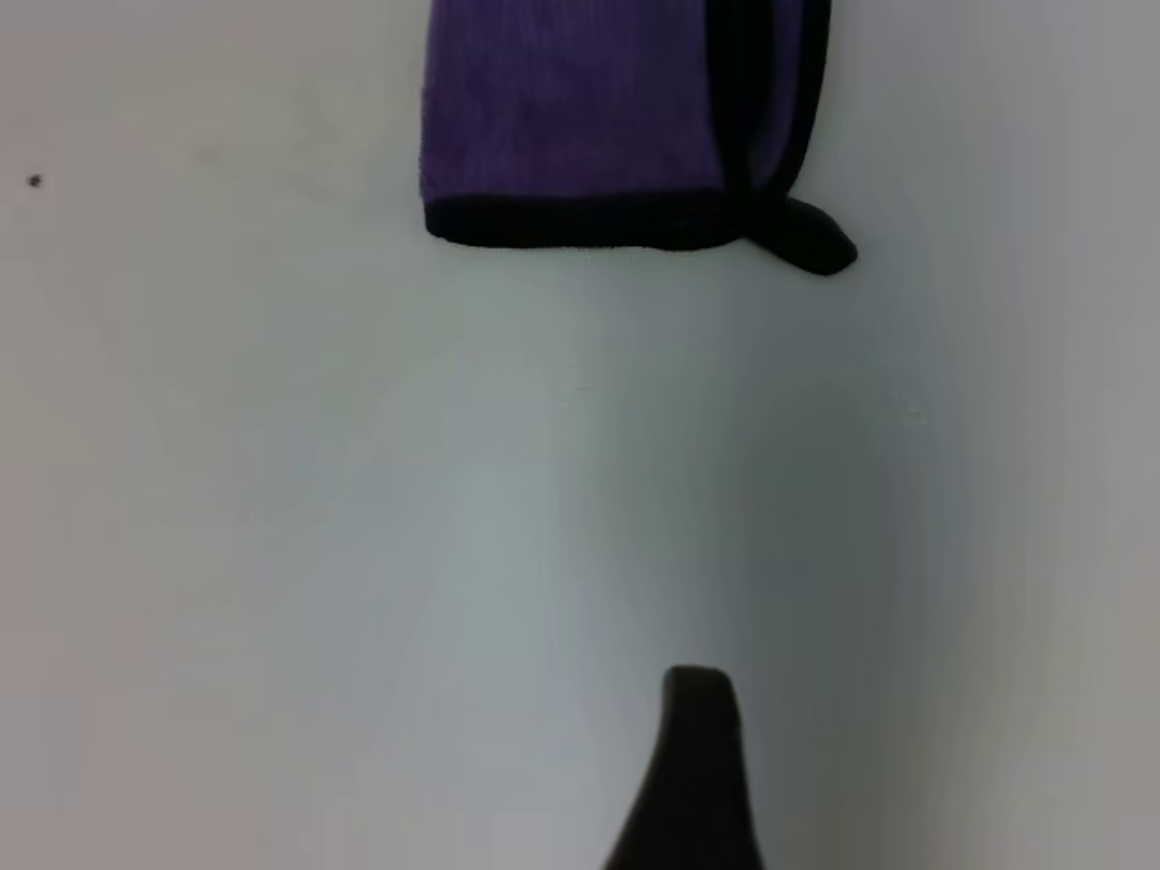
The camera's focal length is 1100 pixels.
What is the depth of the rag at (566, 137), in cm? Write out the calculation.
Actual size: about 11.6 cm
Edge pixels: (421, 137), (809, 137)
Apparent size = 809 - 421 = 388 px
Distance from the camera = focal length * actual size / apparent size = 1100 * 11.6 / 388 = 32.9 cm
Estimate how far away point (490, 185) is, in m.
0.33
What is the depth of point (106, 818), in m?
0.34
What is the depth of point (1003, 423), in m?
0.34
